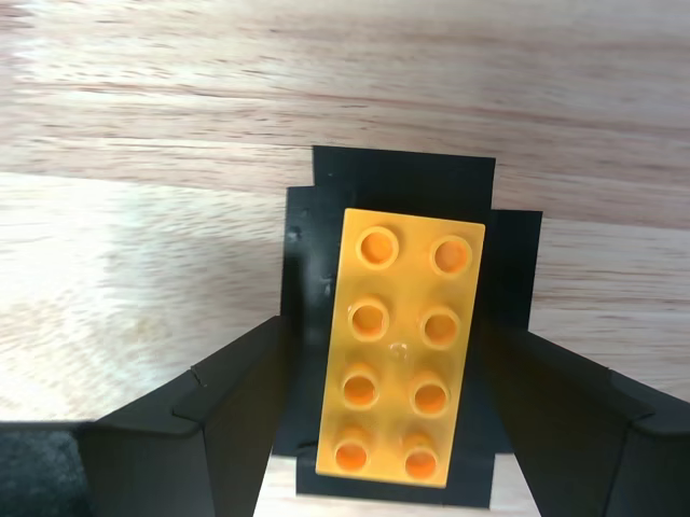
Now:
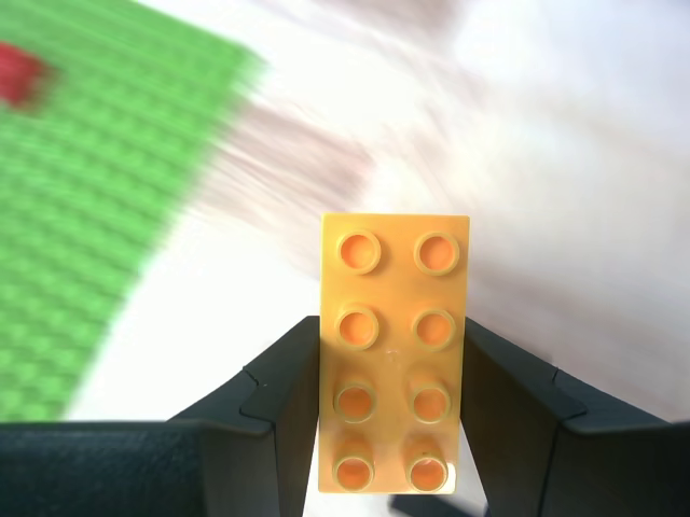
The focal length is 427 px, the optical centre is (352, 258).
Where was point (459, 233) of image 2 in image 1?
moved
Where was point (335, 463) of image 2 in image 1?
moved
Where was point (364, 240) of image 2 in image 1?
moved
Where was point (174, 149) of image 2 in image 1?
out of view
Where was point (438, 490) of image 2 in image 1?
moved
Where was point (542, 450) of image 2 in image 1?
on the gripper
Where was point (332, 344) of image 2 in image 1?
moved
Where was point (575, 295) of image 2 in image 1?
[499, 30]
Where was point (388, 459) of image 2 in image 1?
moved
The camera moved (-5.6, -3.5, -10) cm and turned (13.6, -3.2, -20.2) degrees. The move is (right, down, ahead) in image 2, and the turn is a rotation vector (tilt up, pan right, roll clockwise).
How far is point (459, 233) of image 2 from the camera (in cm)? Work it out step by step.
Match in image 1: it moved, so can't triangulate
Depth by eye ~ 9.4 cm
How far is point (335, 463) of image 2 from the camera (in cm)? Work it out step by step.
Match in image 1: it moved, so can't triangulate
Depth by eye ~ 9.6 cm
